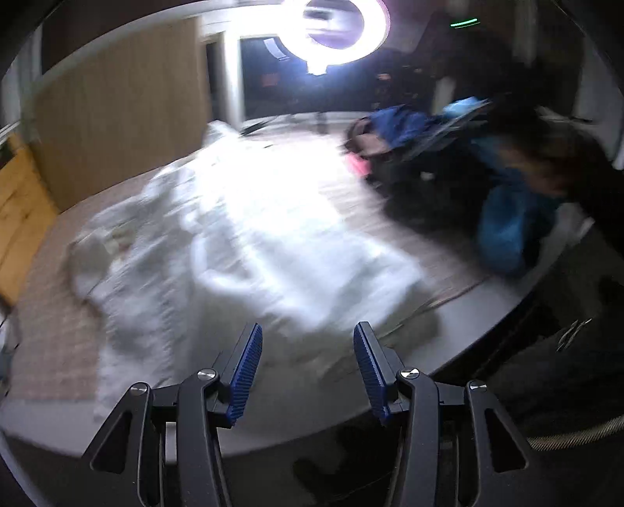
### Nearer to camera: point (x=200, y=86), or point (x=255, y=341)?
point (x=255, y=341)

### Compute the depth of point (x=455, y=256) in camera coordinates. (in inches)
12.3 inches

### Find the real distance, not the image one, between point (x=455, y=256) and point (x=173, y=335). (in inches)
15.1 inches

